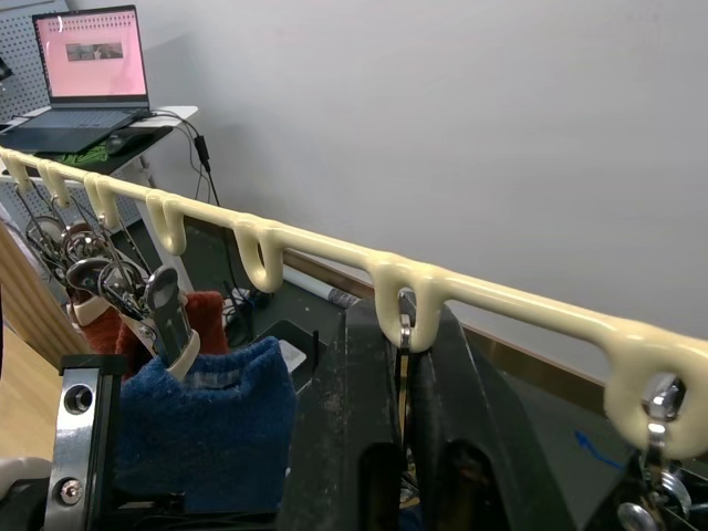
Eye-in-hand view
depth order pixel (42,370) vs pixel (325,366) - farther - pixel (42,370)
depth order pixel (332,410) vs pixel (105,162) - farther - pixel (105,162)
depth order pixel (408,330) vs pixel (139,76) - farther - pixel (139,76)
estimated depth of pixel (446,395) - 65 millimeters
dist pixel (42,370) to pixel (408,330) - 450 millimeters
